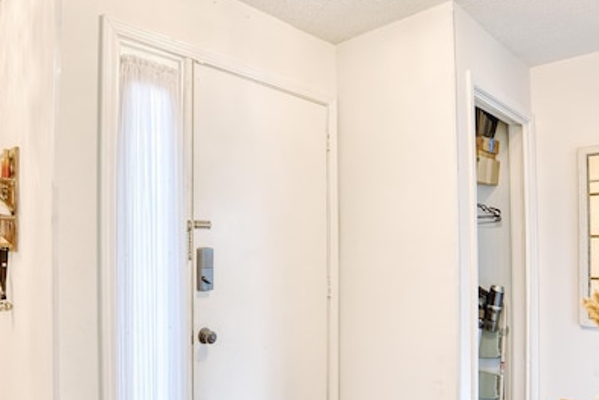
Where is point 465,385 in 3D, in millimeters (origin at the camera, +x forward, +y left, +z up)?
(2312, -822, -927)

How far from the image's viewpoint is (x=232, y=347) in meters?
2.19

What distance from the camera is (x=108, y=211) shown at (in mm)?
1759

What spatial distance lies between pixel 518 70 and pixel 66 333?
3108 mm

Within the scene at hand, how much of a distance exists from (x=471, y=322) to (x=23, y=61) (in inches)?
96.5

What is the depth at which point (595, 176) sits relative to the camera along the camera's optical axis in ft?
10.3

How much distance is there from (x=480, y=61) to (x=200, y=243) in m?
1.85

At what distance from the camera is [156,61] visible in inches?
79.4

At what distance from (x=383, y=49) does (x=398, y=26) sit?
0.13 m

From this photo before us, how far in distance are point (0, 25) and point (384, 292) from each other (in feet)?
7.88

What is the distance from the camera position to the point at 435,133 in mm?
2492

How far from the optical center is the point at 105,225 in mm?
1748

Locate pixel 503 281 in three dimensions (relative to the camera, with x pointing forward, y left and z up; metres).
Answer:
(3.41, -1.45, -0.59)

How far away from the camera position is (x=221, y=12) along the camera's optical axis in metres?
2.32

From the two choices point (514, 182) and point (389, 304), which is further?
point (514, 182)

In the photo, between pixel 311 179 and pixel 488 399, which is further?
pixel 488 399

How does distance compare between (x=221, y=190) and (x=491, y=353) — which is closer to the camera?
(x=221, y=190)

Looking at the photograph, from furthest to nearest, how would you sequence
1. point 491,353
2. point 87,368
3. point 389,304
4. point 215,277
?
point 491,353 > point 389,304 > point 215,277 > point 87,368

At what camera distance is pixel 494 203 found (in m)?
3.54

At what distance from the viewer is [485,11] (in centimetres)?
262

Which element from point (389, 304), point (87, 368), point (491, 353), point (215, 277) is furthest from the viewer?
point (491, 353)

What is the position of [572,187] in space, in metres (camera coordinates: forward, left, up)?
(3.22, -1.77, 0.07)

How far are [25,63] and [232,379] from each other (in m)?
1.70
